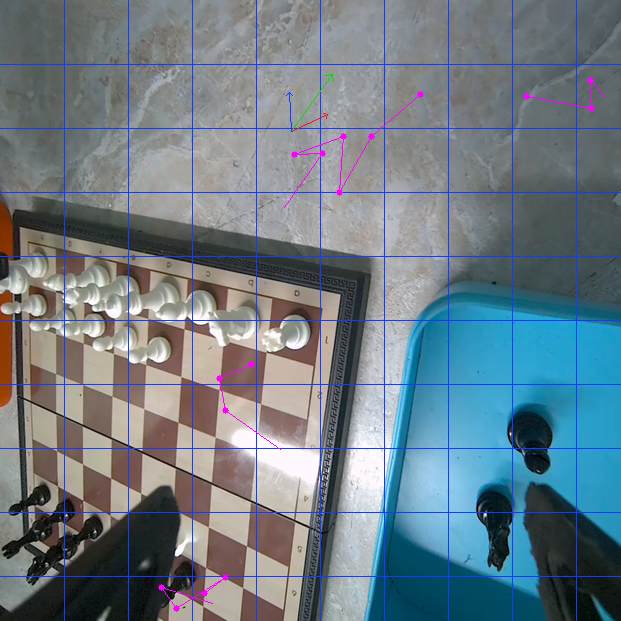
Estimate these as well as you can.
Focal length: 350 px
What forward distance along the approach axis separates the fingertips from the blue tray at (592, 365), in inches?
approximately 2.8 inches
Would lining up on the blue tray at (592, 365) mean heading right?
yes
